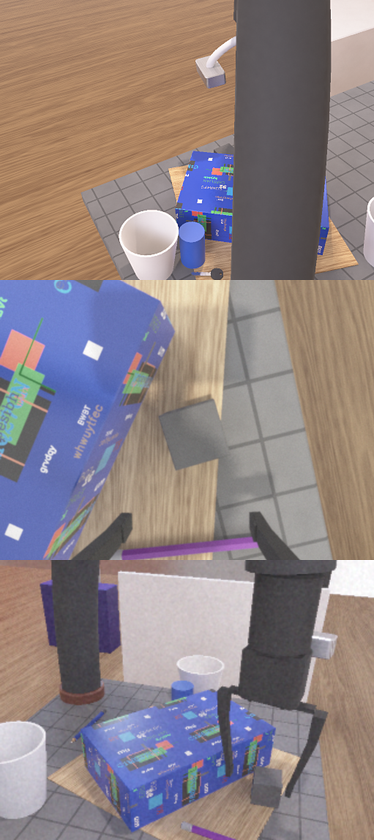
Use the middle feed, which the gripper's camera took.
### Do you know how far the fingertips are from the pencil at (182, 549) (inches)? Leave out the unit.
2.8

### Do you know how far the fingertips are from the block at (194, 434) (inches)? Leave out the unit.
2.0

